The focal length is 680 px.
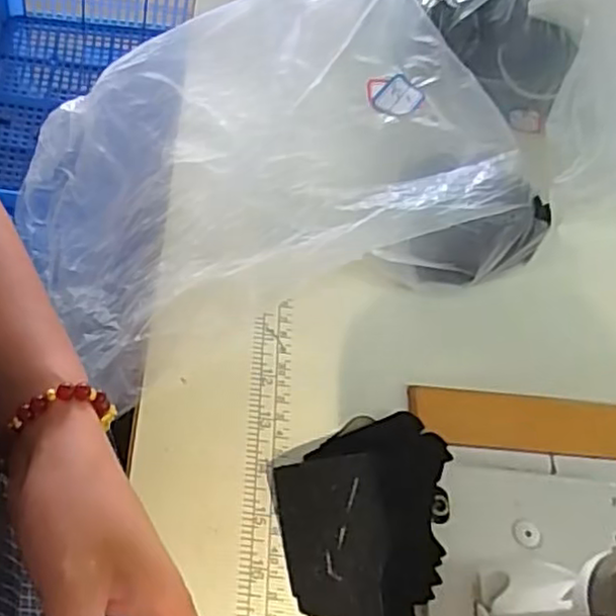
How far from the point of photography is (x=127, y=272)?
416 mm

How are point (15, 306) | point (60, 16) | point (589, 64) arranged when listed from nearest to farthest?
point (15, 306)
point (589, 64)
point (60, 16)

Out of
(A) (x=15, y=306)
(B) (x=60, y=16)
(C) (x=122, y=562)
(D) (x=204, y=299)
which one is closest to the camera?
(C) (x=122, y=562)

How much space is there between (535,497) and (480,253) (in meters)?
0.129

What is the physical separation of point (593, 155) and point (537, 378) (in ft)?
0.423

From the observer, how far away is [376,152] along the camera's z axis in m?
0.398

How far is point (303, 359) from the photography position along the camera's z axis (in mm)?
403

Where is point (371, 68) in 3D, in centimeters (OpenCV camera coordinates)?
(3.6, -14.7, 41.8)

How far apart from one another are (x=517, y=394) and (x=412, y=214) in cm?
12.4

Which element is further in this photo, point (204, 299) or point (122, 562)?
point (204, 299)

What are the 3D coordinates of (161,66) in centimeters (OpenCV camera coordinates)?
(-10.3, -17.1, 45.6)

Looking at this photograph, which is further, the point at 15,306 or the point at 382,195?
the point at 382,195

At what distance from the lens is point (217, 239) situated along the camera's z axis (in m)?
0.375

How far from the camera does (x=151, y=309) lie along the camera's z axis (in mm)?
378

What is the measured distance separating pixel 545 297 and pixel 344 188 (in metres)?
0.158

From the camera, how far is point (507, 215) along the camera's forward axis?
39.3 cm

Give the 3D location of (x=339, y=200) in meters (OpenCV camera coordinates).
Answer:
(0.015, -0.059, 0.373)

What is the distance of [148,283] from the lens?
0.396m

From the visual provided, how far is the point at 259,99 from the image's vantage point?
0.440 meters

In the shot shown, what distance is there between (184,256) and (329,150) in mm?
101

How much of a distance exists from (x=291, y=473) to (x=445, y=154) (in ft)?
0.667

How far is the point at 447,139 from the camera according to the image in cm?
42.1

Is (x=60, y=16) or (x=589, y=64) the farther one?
(x=60, y=16)
